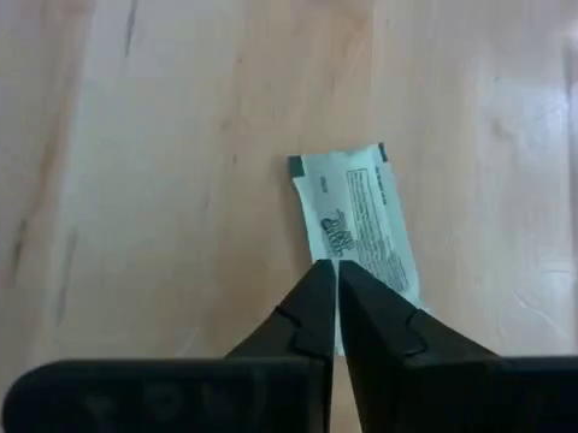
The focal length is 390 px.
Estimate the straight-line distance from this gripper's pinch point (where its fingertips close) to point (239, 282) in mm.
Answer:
30

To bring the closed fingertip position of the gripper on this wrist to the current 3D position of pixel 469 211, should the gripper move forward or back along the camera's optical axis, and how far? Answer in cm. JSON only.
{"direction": "forward", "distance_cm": 2.5}

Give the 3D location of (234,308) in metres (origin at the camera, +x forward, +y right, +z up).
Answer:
(0.112, -0.015, -0.026)

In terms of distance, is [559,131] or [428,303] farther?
[559,131]

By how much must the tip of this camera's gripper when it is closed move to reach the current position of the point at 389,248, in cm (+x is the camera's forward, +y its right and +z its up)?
(1.7, 1.7, 0.8)

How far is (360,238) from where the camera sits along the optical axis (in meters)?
0.12

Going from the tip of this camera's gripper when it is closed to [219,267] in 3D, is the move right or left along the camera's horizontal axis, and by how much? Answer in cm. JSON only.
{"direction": "left", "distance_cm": 3.5}

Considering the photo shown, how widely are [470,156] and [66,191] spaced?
128 mm

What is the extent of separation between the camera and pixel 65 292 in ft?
0.34

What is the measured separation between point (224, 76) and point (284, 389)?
0.10 m

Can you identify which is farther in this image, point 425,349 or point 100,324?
point 100,324

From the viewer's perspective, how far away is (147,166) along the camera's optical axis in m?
0.11

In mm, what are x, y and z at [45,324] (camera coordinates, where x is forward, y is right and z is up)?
(101, -62, -27)

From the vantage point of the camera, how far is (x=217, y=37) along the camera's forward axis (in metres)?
0.12

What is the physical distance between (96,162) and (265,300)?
6.0 cm

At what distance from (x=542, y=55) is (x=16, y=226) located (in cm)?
19.0

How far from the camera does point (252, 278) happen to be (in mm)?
114

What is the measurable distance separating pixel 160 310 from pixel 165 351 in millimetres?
11

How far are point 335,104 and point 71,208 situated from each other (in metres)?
0.08

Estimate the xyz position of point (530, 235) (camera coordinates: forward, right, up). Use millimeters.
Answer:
(138, 88, -7)

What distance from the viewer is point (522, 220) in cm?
13.8

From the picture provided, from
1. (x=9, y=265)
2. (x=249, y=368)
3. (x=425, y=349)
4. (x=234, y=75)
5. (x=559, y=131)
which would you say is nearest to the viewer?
(x=249, y=368)

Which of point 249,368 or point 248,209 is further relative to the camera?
point 248,209

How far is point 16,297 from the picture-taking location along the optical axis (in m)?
0.10

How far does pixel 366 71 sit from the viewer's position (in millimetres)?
132

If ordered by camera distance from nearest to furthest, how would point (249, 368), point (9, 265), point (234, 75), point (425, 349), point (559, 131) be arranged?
point (249, 368) → point (425, 349) → point (9, 265) → point (234, 75) → point (559, 131)

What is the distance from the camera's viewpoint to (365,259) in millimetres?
123
